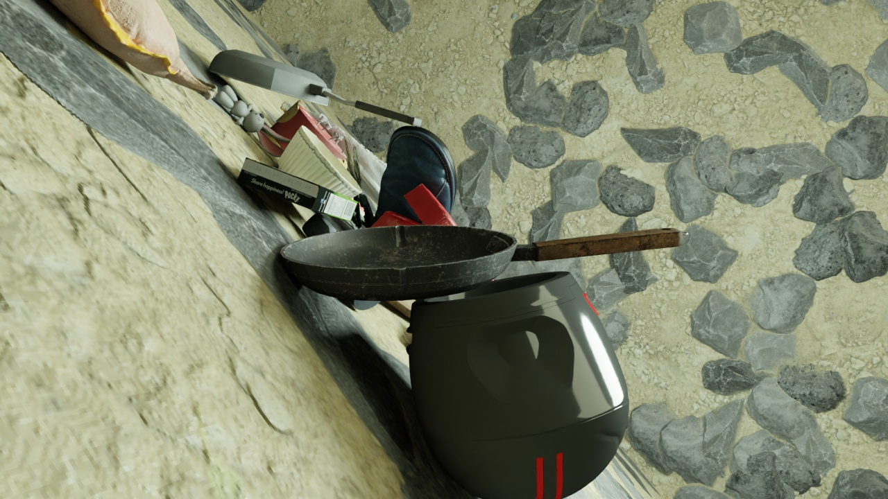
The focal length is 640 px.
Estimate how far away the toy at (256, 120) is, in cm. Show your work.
Edge pixels: (219, 91), (283, 149)
Actual span: about 11.5 cm
Span in the image = sqrt((283 - 219)^2 + (149 - 91)^2) = 86 px
Depth = focal length * actual span / span in the image = 640 * 11.5 / 86 = 85.6 cm
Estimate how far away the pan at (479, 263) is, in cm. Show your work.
Edge pixels: (282, 266), (679, 245)
Actual span: about 35.0 cm
Span in the image = sqrt((679 - 282)^2 + (266 - 245)^2) = 398 px
Depth = focal length * actual span / span in the image = 640 * 35.0 / 398 = 56.3 cm
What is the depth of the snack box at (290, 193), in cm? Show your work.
Edge pixels: (241, 169), (355, 214)
Actual span: about 13.1 cm
Span in the image = sqrt((355 - 241)^2 + (214 - 169)^2) = 123 px
Depth = focal length * actual span / span in the image = 640 * 13.1 / 123 = 68.2 cm
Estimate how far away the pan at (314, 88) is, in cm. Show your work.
Edge pixels: (213, 58), (421, 120)
Actual span: about 31.4 cm
Span in the image = sqrt((421 - 213)^2 + (120 - 58)^2) = 217 px
Depth = focal length * actual span / span in the image = 640 * 31.4 / 217 = 92.6 cm
